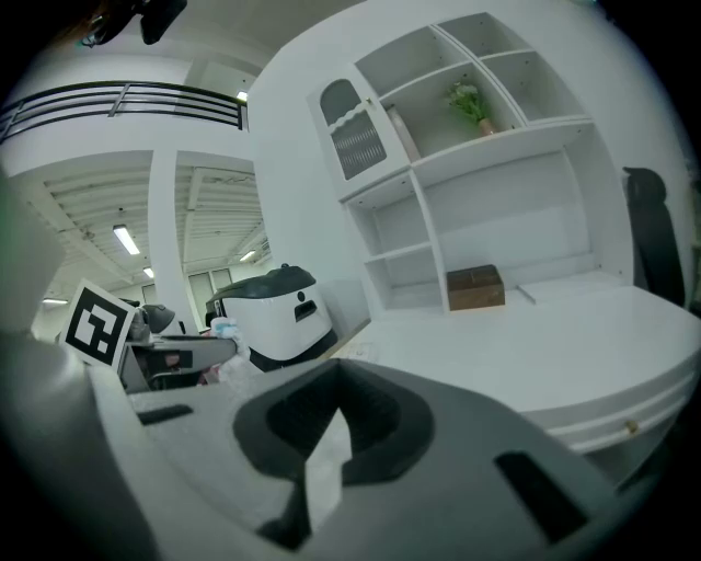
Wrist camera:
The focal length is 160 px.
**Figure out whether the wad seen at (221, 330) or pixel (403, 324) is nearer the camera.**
the wad seen at (221, 330)

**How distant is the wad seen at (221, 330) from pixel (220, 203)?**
roughly 276.8 centimetres

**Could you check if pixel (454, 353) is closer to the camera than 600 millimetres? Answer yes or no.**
yes

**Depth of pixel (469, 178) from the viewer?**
roughly 52.1 centimetres

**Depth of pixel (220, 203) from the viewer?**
roughly 198.8 centimetres

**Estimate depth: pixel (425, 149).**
roughly 56.8 centimetres

